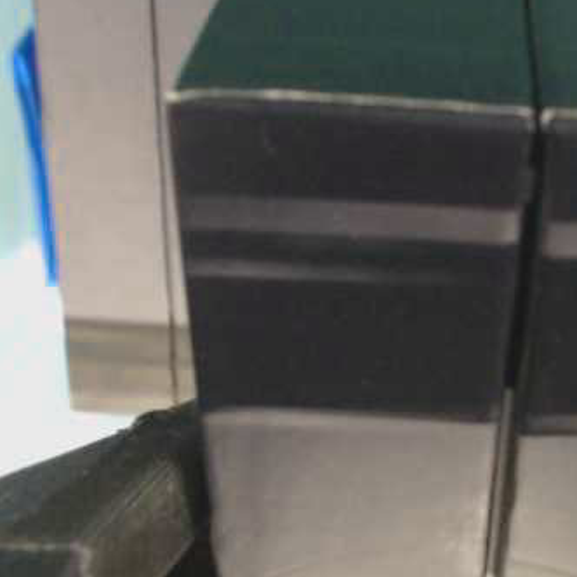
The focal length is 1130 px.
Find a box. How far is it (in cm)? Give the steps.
Pixel: (459, 362)
Endpoints: (193, 331), (511, 331)
Size in pixels = 511 - 193 = 318 px
True size ≈ 3.1 cm
Depth = focal length * true size / size in pixels = 1130 * 3.1 / 318 = 11.0 cm
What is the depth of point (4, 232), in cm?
36.4
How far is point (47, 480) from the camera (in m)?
0.110
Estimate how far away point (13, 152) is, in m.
0.362
